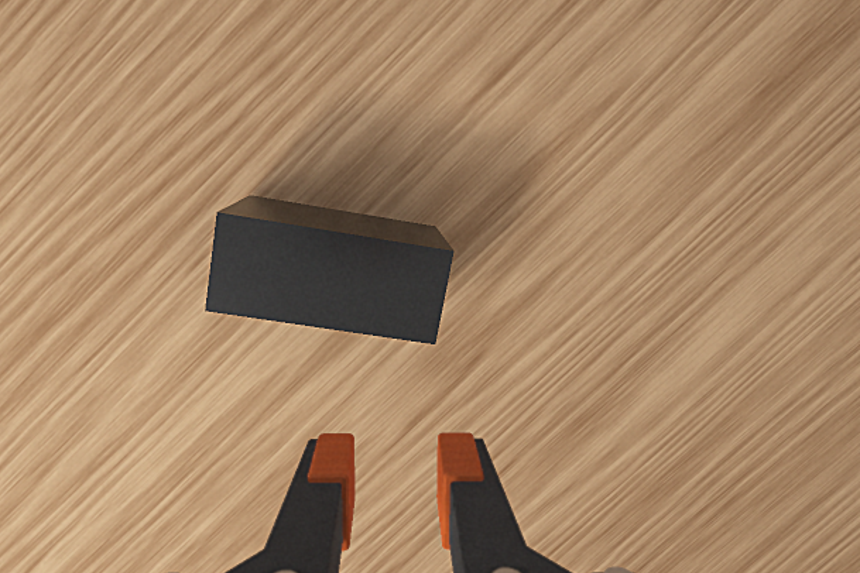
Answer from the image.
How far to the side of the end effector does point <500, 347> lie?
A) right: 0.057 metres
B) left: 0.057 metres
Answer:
A
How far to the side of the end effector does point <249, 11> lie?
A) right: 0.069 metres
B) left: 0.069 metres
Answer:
B
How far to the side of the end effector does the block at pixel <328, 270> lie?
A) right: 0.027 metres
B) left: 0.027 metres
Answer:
B
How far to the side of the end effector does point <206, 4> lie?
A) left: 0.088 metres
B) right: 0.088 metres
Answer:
A
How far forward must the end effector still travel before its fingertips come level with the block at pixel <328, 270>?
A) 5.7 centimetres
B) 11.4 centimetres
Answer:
B
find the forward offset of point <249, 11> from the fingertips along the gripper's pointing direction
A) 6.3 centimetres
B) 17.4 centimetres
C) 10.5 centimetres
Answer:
B
